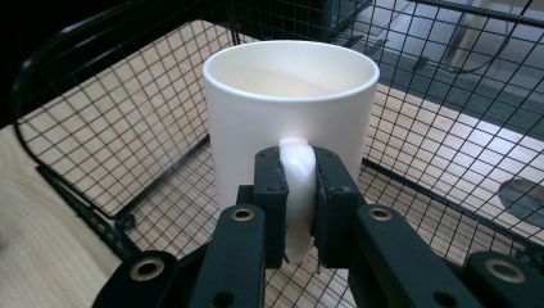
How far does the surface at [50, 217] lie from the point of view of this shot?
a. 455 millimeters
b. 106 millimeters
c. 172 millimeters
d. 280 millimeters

d

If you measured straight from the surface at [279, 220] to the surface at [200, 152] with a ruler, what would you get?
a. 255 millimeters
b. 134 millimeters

a

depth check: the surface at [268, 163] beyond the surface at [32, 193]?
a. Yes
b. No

b

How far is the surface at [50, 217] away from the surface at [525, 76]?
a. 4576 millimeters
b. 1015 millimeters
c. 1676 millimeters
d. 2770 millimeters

c

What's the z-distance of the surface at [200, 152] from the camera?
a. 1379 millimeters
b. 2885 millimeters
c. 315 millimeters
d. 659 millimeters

c

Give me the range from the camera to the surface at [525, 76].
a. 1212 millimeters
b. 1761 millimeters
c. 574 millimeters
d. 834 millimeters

a

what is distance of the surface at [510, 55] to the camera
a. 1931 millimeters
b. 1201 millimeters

b

